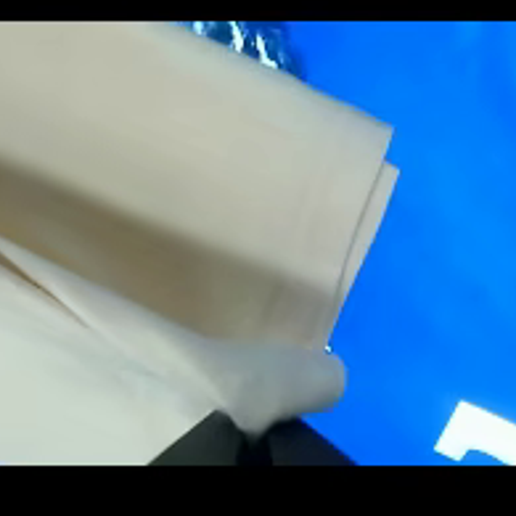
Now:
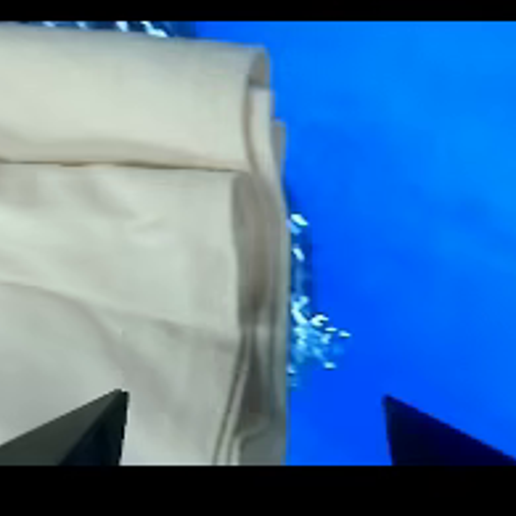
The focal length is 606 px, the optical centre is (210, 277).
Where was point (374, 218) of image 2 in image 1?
[391, 282]
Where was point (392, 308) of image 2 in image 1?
[384, 355]
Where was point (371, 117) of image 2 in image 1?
[413, 203]
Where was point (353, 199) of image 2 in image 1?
[379, 263]
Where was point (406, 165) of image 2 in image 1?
[428, 247]
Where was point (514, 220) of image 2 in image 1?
[493, 310]
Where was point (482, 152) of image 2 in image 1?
[486, 253]
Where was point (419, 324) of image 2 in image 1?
[401, 372]
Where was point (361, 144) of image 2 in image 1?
[398, 221]
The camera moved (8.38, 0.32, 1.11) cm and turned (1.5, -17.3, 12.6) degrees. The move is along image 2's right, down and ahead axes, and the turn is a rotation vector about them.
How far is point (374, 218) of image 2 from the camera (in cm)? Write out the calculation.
Match in image 1: (391, 282)
Lens distortion: small
Without the rotation = (391, 282) rotated by (-1.5, 17.3, -12.6) degrees = (614, 232)
Disparity in x = 614 − 374 = 240 px
Pixels from centre = 614 − 210 = 404 px
Depth = (focal length × move right − pixels from centre × move ahead) / disparity = (606 × 8.38 − 404 × 1.11) / 240 = (5078.28 − 448.44) / 240 = 4629.84 / 240 = 19.3 cm
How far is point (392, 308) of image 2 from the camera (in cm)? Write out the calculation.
Match in image 1: (384, 355)
Lens distortion: small
Without the rotation = (384, 355) rotated by (-1.5, 17.3, -12.6) degrees = (626, 316)
Disparity in x = 626 − 392 = 234 px
Pixels from centre = 626 − 210 = 416 px
Depth = (focal length × move right − pixels from centre × move ahead) / disparity = (606 × 8.38 − 416 × 1.11) / 234 = (5078.28 − 461.76) / 234 = 4616.52 / 234 = 19.7 cm
